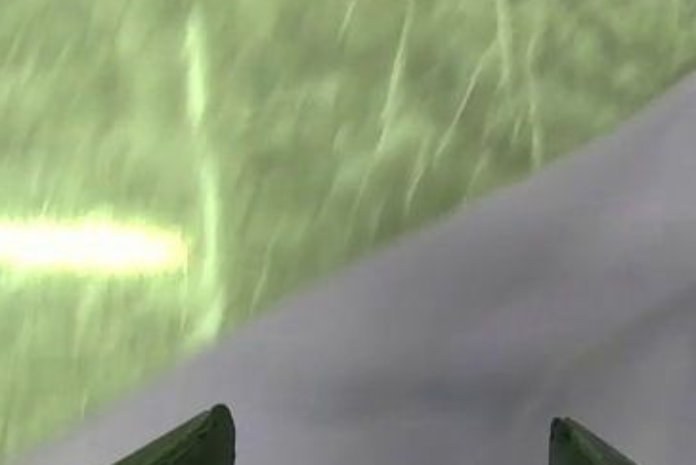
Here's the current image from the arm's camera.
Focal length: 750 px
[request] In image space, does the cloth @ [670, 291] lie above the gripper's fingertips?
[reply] Yes.
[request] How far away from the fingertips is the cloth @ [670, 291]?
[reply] Approximately 155 mm.
